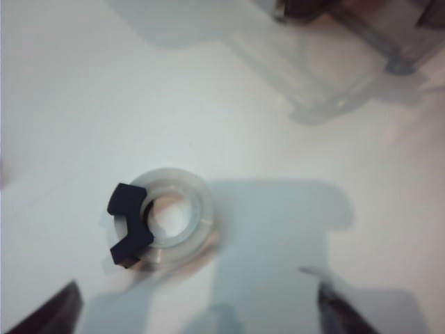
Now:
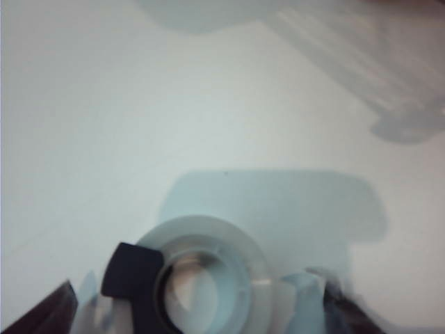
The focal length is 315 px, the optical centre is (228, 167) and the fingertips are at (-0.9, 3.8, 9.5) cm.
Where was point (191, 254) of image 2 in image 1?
[164, 191]
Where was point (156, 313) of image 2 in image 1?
[142, 223]
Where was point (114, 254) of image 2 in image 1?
[115, 190]
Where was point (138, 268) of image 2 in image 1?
[131, 198]
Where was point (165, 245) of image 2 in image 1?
[148, 184]
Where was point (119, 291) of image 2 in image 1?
[119, 210]
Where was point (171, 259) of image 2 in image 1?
[152, 195]
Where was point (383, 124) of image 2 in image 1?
[298, 113]
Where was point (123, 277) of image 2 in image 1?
[121, 202]
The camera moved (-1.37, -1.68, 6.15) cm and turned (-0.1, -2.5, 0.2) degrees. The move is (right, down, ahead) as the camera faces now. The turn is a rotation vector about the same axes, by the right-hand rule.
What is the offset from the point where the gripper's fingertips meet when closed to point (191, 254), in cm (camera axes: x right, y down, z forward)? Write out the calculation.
In image 1: (164, 191)
Lens distortion: small
Without the rotation = (164, 191) rotated by (0.1, 2.5, -0.2) degrees = (178, 190)
Parallax in y = 190 − 254 = -64 px
Pixels from centre = 190 − 167 = 23 px
Depth = (focal length × move down − pixels from centre × move ahead) ÷ parallax = (315 × (-1.68) − 23 × 6.15) ÷ (-64) = (-529.2 − 141.45) ÷ (-64) = -670.65 ÷ (-64) = 10.5 cm
Right of the camera = (x − centre x) × depth ÷ focal length = (191 − 228) × 10.5 ÷ 315 = -1.2 cm
Down from the camera = (y − centre y) × depth ÷ focal length = (254 − 167) × 10.5 ÷ 315 = 2.9 cm
Offset = (right, down, depth) − fingertips = (-1.2, 2.9, 10.5) − (-0.9, 3.8, 9.5) = (-0.3, -0.9, 1.0) cm
Between the fingers? maybe
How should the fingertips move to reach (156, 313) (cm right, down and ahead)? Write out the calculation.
In image 1: (142, 223)
Lens distortion: small
Without the rotation = (142, 223) rotated by (0.1, 2.5, -0.2) degrees = (157, 222)
Parallax in y = 222 − 313 = -91 px
Pixels from centre = 222 − 167 = 55 px
Depth = (focal length × move down − pixels from centre × move ahead) ÷ parallax = (315 × (-1.68) − 55 × 6.15) ÷ (-91) = (-529.2 − 338.25) ÷ (-91) = -867.45 ÷ (-91) = 9.5 cm
Right of the camera = (x − centre x) × depth ÷ focal length = (156 − 228) × 9.5 ÷ 315 = -2.2 cm
Down from the camera = (y − centre y) × depth ÷ focal length = (313 − 167) × 9.5 ÷ 315 = 4.4 cm
Offset = (right, down, depth) − fingertips = (-2.2, 4.4, 9.5) − (-0.9, 3.8, 9.5) = (-1.3, 0.6, 0.0) cm
Between the fingers? yes
